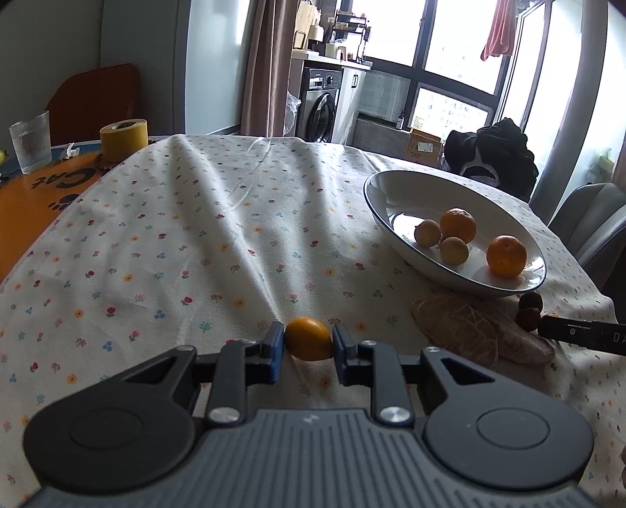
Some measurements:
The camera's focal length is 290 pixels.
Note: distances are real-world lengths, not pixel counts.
The spot at pixel column 533, row 107 lies at a distance from the spot at pixel column 457, row 63 of about 1.065 m.
The spot at pixel column 295, row 185 lies at a distance from the spot at pixel column 143, row 188 of about 0.179 m.
The spot at pixel column 144, row 465 lies at a distance from the spot at pixel column 428, row 161 of about 2.530 m.
Measured from the camera, the farther of the spot at pixel column 428, row 161 and the spot at pixel column 295, row 185 is the spot at pixel column 428, row 161.
